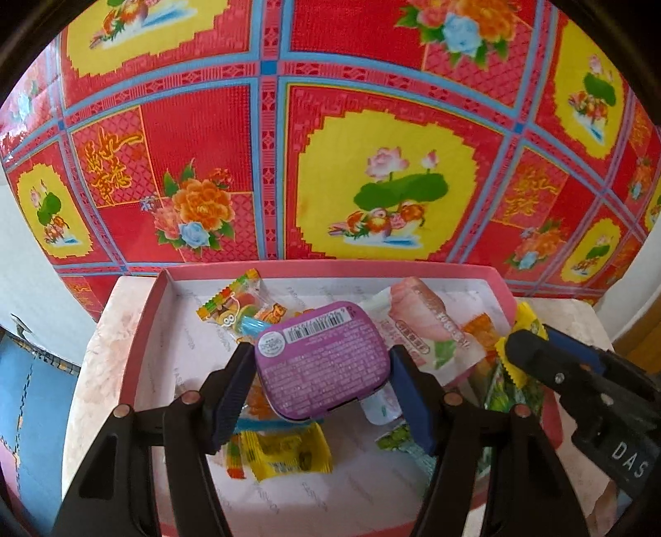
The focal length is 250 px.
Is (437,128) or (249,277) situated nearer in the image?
(437,128)

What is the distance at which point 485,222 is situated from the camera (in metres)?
0.155

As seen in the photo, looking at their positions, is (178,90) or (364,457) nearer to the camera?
(178,90)

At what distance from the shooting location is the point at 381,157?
0.410 feet

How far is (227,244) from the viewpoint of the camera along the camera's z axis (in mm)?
170

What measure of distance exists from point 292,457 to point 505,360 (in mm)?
118

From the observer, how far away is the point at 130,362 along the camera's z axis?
112 millimetres

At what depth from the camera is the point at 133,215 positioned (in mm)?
140

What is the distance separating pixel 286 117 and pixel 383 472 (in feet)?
0.658

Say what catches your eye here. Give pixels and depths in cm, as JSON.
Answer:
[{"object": "purple tin", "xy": [320, 359], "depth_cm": 10.6}, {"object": "pink tray", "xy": [136, 364], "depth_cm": 11.7}]

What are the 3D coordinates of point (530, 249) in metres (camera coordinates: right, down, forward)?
(0.196, -0.030, 0.174)

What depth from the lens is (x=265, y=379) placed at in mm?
102

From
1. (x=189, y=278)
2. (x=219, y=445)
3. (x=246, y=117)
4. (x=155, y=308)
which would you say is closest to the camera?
(x=219, y=445)

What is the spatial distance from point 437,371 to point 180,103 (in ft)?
0.647

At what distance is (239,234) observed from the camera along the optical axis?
0.163m

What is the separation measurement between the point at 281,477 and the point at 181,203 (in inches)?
6.90

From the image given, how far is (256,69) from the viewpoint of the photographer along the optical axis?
0.279ft

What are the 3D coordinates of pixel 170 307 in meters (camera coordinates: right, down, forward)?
(-0.111, 0.019, 0.164)
